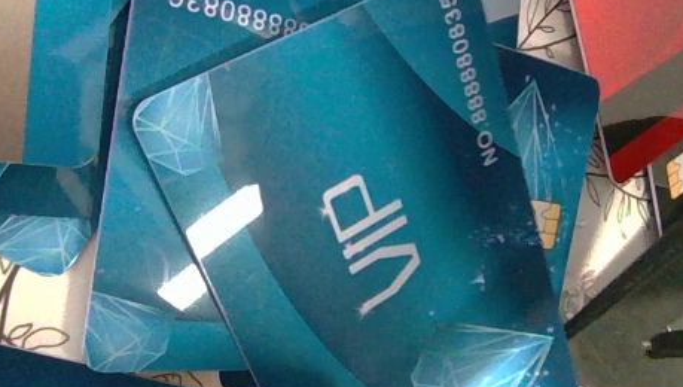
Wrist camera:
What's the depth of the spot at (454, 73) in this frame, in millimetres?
About 97 mm from the camera.

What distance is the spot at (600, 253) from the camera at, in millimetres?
Its depth is about 133 mm.

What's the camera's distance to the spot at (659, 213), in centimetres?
Close to 13.9 cm.

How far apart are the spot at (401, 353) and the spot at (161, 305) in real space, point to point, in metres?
The distance is about 0.039 m.

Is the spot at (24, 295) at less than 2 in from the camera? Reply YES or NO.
NO.

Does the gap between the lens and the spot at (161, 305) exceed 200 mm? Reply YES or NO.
NO.

